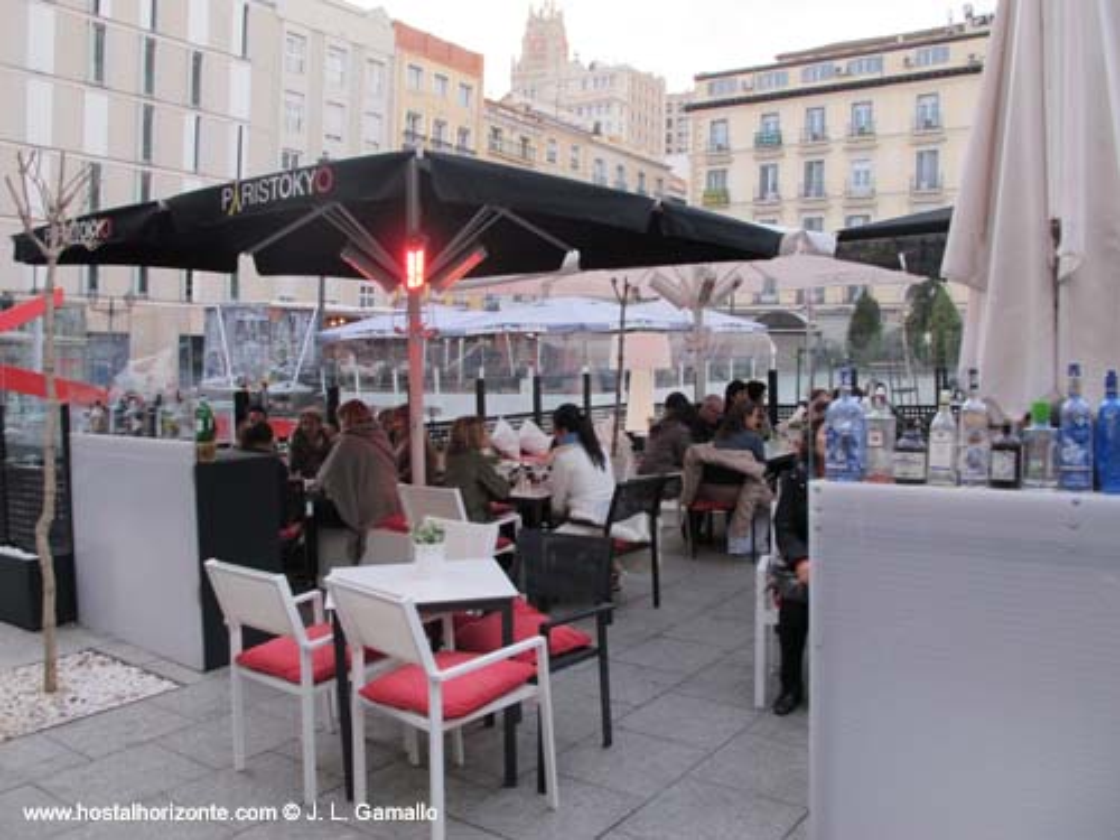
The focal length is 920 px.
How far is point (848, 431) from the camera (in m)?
2.561
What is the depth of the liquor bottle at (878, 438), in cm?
258.4
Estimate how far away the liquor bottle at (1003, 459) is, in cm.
238.9
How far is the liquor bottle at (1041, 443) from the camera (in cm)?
237.1
